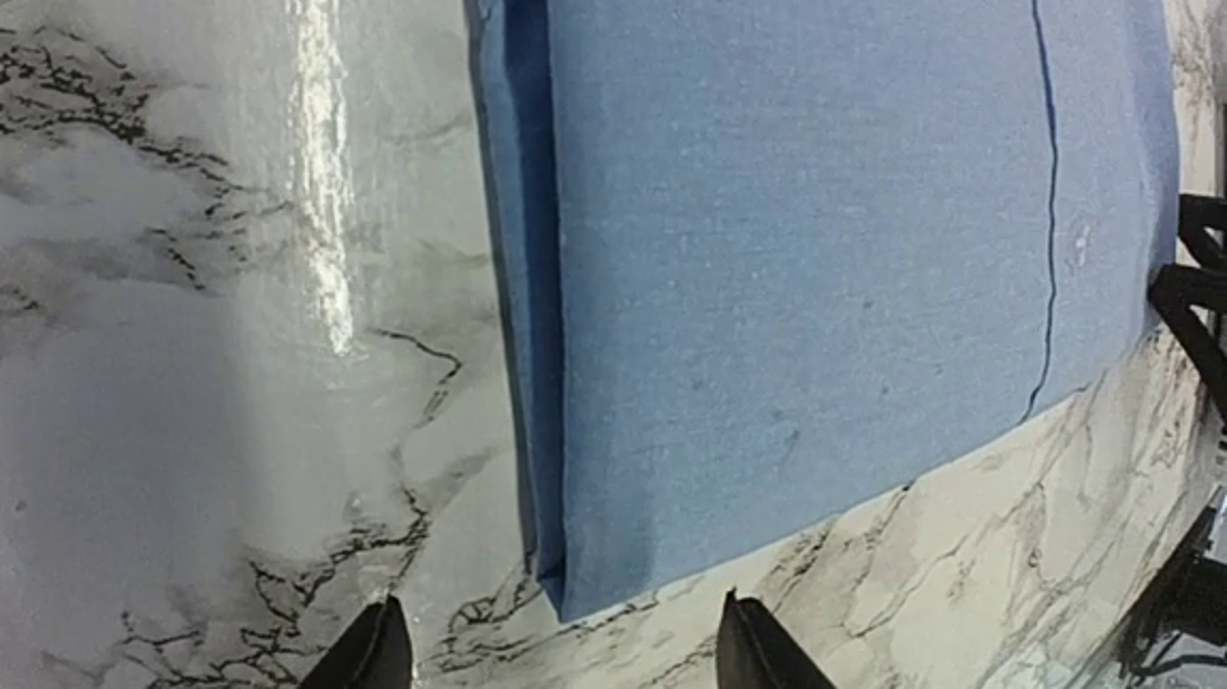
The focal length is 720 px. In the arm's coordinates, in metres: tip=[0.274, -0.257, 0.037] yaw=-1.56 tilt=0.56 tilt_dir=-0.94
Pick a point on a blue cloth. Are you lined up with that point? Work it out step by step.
Blue cloth: pixel (826, 56)
Where the gripper would land: (488, 551)
Gap right in the image ≈ 0.057 m
Gap up in the image ≈ 0.084 m
Image right, in the arm's axes = (cos(yaw), sin(yaw)) = (cos(-1.56), sin(-1.56)) = (0.011, -1.000)
Image up, in the arm's axes = (-sin(yaw), cos(yaw)) = (1.000, 0.011)
Move = gap right × image right + gap up × image up = 0.057 × (0.011, -1.000) + 0.084 × (1.000, 0.011) = (0.085, -0.056) m
Goal = tip + move = (0.274, -0.257) + (0.085, -0.056) = (0.359, -0.313) m
Distance to move = √(0.085² + (-0.056)²) = 0.102 m
Lined up (within 0.02 m)? 0.102 ≥ 0.02, so no
